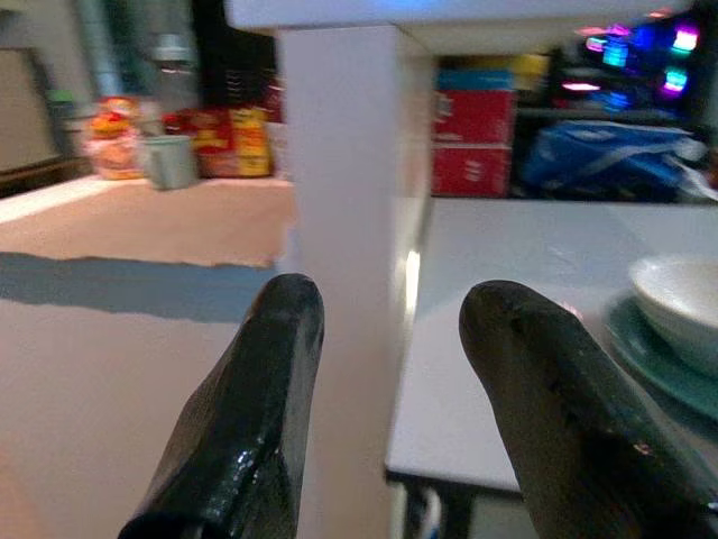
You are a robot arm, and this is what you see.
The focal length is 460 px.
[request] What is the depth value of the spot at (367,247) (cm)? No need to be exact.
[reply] 39 cm.
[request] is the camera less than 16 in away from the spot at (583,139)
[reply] nope
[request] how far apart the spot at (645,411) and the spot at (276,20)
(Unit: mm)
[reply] Approximately 364 mm.
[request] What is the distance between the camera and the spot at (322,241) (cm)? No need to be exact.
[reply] The camera is 40 cm from the spot at (322,241).
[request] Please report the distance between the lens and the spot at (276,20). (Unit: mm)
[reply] Estimated at 344 mm.
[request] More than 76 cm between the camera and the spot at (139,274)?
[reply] nope
